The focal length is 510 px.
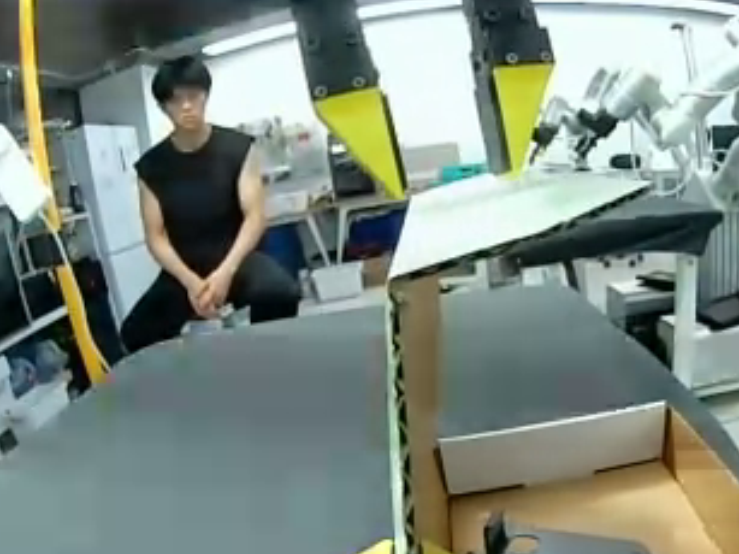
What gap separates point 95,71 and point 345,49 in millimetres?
5355

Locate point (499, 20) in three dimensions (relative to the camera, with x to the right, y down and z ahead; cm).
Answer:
(3.9, -8.3, 14.4)

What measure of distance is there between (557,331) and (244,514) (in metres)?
0.359

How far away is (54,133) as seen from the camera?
133.78 inches

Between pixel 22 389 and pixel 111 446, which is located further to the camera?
pixel 22 389

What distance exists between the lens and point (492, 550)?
0.617ft

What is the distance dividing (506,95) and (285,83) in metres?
4.994

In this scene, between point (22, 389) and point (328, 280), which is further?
point (328, 280)

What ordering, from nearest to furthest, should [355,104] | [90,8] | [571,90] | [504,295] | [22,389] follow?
1. [355,104]
2. [504,295]
3. [22,389]
4. [90,8]
5. [571,90]

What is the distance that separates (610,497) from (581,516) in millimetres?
23

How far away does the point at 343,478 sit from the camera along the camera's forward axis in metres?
0.313

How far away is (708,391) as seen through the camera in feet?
4.797

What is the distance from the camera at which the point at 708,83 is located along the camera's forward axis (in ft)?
3.712

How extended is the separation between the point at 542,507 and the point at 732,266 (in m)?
1.889

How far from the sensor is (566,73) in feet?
14.268

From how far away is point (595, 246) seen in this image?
125.8 centimetres

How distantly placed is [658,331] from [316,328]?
5.069 feet

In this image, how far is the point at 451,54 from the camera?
4438mm

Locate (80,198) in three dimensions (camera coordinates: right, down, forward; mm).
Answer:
(-2256, -693, 3518)

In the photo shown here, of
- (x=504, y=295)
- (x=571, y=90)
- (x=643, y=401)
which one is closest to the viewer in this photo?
(x=643, y=401)

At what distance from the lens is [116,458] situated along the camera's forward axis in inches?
15.73

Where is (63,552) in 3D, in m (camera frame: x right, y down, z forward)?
(-0.218, 0.178, 0.267)

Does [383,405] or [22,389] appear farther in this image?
[22,389]
